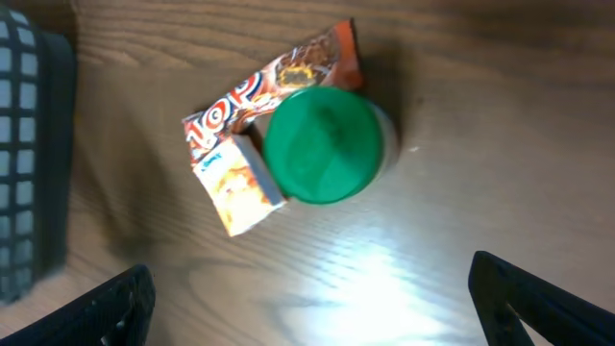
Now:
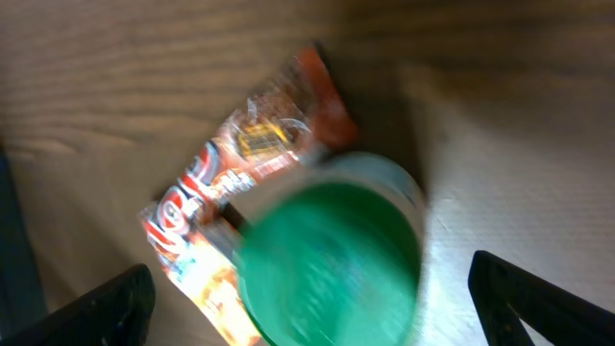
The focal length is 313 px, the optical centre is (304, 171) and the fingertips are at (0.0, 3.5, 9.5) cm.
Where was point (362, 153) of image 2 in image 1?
[364, 97]
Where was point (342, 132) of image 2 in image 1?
[352, 81]
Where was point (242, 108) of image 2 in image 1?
[289, 53]
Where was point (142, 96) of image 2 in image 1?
[210, 31]
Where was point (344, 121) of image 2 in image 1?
[356, 74]
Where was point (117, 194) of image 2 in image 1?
[165, 104]
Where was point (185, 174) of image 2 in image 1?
[234, 91]
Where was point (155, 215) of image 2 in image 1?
[200, 118]
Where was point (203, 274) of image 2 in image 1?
[223, 168]
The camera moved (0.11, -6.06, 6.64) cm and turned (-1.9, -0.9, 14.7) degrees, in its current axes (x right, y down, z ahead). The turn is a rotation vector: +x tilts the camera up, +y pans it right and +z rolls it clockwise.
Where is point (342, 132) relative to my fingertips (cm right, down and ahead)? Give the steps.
In image 1: (352, 81)
Lens distortion: small
Without the rotation = (352, 81) rotated by (1.9, 0.9, -14.7) degrees = (331, 60)
Parallax in y = 60 - 132 = -72 px
Pixels from centre = 60 - 171 = -111 px
Depth = (focal length * move down - pixels from centre * move ahead) / parallax = (313 * (-6.06) - (-111) * 6.64) / (-72) = (-1896.78 - (-737.04)) / (-72) = -1159.74 / (-72) = 16.1 cm
Right of the camera = (x - centre x) * depth / focal length = (342 - 304) * 16.1 / 313 = 2.0 cm
Down from the camera = (y - centre y) * depth / focal length = (132 - 171) * 16.1 / 313 = -2.0 cm
From the fingertips = (right, down, depth) - fingertips = (2.0, -2.0, 16.1) - (0.0, 3.5, 9.5) = (2.0, -5.5, 6.6) cm
Between the fingers? no
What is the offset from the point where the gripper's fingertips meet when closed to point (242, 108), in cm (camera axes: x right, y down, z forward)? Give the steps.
In image 1: (289, 53)
Lens distortion: small
Without the rotation = (289, 53) rotated by (1.9, 0.9, -14.7) degrees = (263, 48)
Parallax in y = 48 - 108 = -60 px
Pixels from centre = 48 - 171 = -123 px
Depth = (focal length * move down - pixels from centre * move ahead) / parallax = (313 * (-6.06) - (-123) * 6.64) / (-60) = (-1896.78 - (-816.72)) / (-60) = -1080.06 / (-60) = 18.0 cm
Right of the camera = (x - centre x) * depth / focal length = (242 - 304) * 18.0 / 313 = -3.6 cm
Down from the camera = (y - centre y) * depth / focal length = (108 - 171) * 18.0 / 313 = -3.6 cm
From the fingertips = (right, down, depth) - fingertips = (-3.6, -3.6, 18.0) - (0.0, 3.5, 9.5) = (-3.6, -7.1, 8.5) cm
Between the fingers? no
